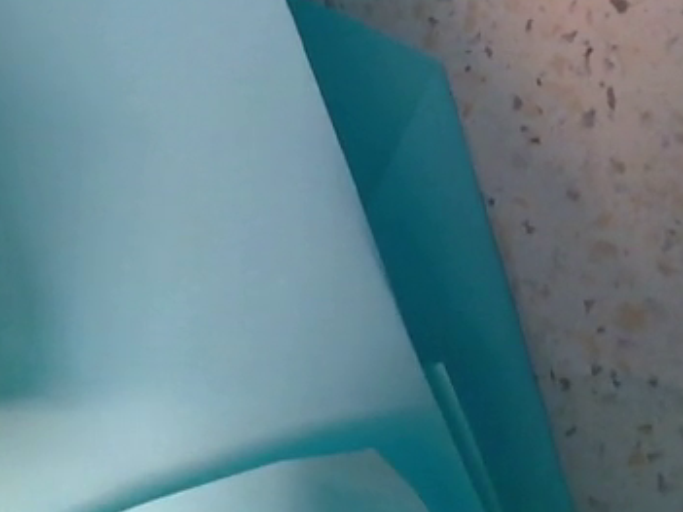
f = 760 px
From the look of it, the surface at (x=446, y=14) is 12.4 cm from the camera.
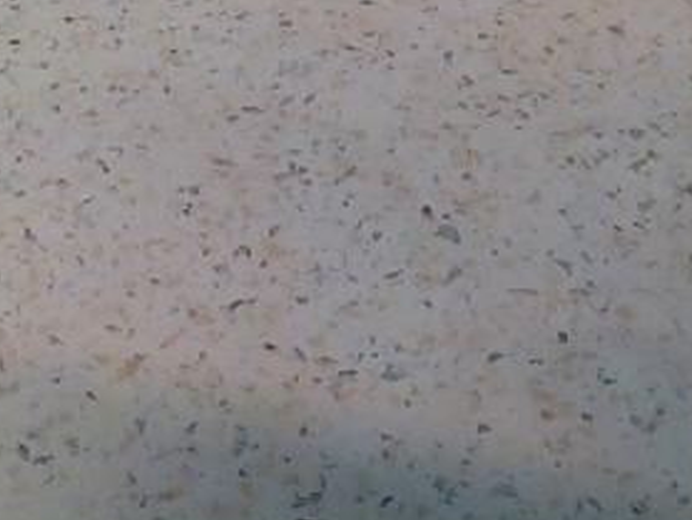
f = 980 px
From the look of it, the surface at (x=581, y=371) is 19.0 cm from the camera.
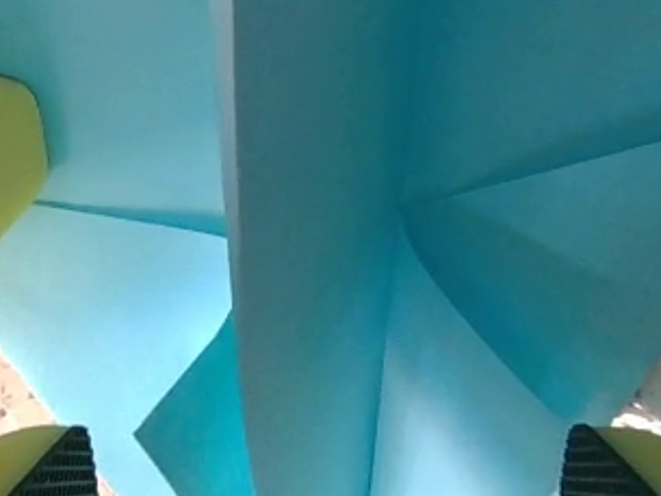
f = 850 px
From the look of it, the surface at (x=642, y=9) is 9.6 cm from the camera.
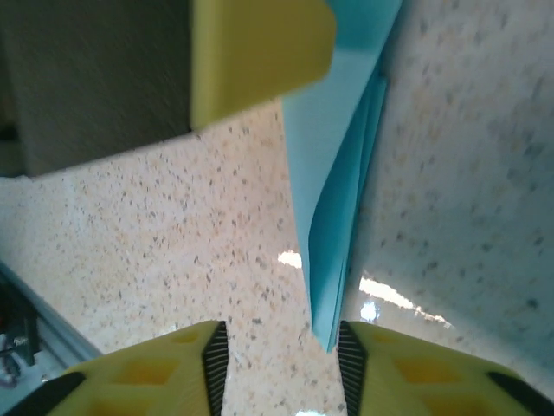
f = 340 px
From the look of it, the surface at (x=486, y=18) is 8.6 cm from the camera.
